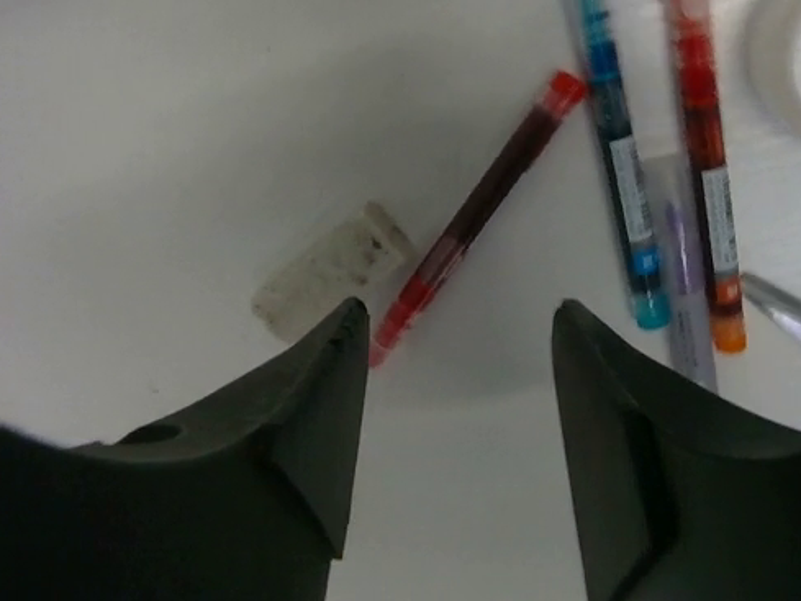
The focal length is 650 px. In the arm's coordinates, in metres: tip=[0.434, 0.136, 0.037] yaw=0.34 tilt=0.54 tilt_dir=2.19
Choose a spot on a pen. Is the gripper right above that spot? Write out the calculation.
Pen: pixel (564, 94)
Going straight down, the gripper lands at: (487, 237)
Error right in the picture: about 0.021 m
Error up in the picture: about 0.045 m
Picture right, in the arm's axes = (cos(yaw), sin(yaw)) = (cos(0.34), sin(0.34)) = (0.943, 0.333)
Picture up, in the arm's axes = (-sin(yaw), cos(yaw)) = (-0.333, 0.943)
Move = error right * picture right + error up * picture up = 0.021 * (0.943, 0.333) + 0.045 * (-0.333, 0.943) = (0.005, 0.049) m
New position = tip + move = (0.434, 0.136) + (0.005, 0.049) = (0.439, 0.185) m
Distance to move = sqrt(0.005^2 + 0.049^2) = 0.049 m
Lined up (within 0.02 m)? 0.049 >= 0.02, so no
